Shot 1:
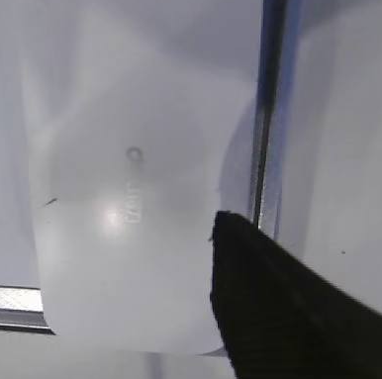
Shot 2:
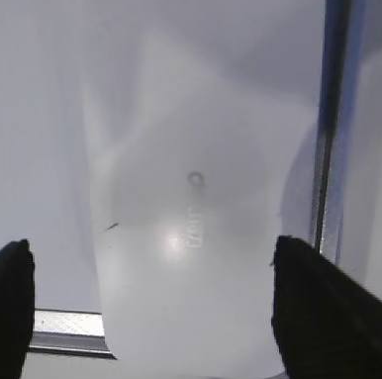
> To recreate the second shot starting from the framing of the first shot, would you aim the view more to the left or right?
left
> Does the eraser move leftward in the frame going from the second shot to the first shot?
yes
